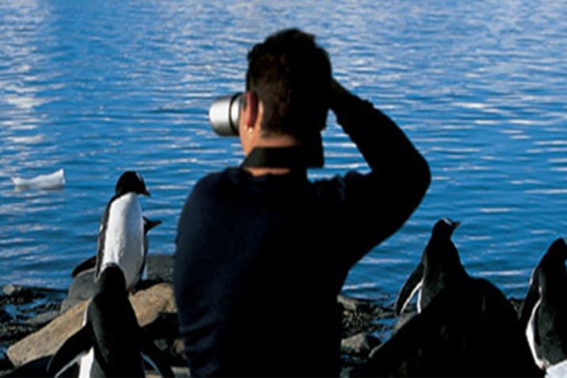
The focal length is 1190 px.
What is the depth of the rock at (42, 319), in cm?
814.1
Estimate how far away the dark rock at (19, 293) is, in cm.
888.3
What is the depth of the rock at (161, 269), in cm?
968.8
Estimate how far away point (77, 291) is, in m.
8.672
